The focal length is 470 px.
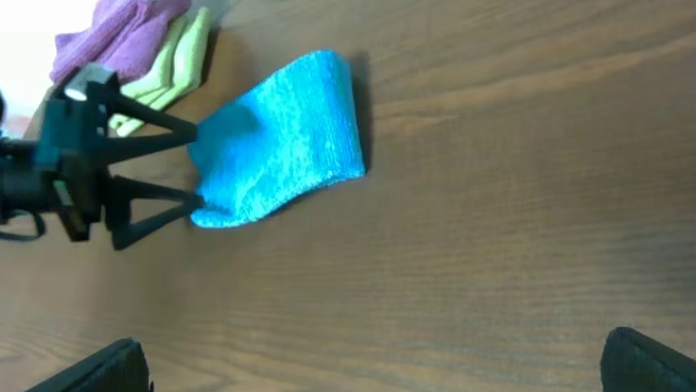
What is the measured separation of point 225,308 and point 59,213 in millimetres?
139

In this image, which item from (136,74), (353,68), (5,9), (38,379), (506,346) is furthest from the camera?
(5,9)

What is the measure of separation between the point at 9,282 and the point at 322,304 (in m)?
0.582

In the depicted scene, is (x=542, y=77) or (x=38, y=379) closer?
(x=542, y=77)

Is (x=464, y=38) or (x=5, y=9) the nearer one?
(x=464, y=38)

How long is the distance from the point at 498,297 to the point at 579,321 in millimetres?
41

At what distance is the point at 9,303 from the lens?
63.8 centimetres

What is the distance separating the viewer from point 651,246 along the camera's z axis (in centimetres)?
21.1

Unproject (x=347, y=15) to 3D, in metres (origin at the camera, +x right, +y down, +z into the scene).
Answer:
(0.000, -0.170, 0.443)

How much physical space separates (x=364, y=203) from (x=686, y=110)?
19.4 cm

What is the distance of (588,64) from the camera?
0.270 m

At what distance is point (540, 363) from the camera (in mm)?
219

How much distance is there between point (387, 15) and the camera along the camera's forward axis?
0.405 m

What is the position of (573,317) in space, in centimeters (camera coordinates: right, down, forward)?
(10.8, 5.8, 21.9)

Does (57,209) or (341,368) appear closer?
(341,368)

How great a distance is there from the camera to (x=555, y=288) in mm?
229

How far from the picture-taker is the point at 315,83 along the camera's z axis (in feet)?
1.175

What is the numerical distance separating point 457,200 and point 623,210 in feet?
0.300

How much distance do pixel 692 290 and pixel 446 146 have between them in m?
0.157

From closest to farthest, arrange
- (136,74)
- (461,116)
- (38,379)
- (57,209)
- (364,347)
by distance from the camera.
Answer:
(364,347) → (461,116) → (57,209) → (38,379) → (136,74)

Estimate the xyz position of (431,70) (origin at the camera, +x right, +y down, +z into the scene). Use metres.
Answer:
(0.062, -0.093, 0.345)

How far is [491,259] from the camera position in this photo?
10.06 inches

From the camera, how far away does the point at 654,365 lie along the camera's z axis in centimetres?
7.5
